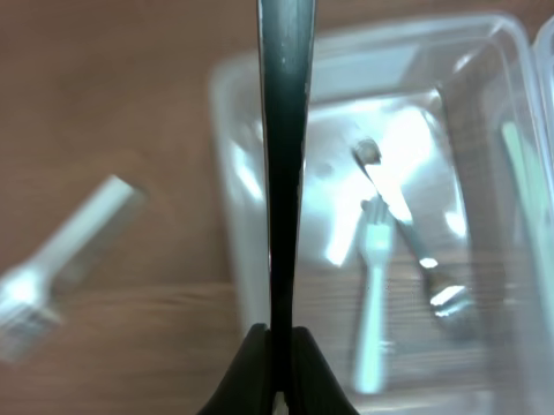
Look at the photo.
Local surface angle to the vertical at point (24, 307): 90°
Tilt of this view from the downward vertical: 5°
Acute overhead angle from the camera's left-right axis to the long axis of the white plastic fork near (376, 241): 87°
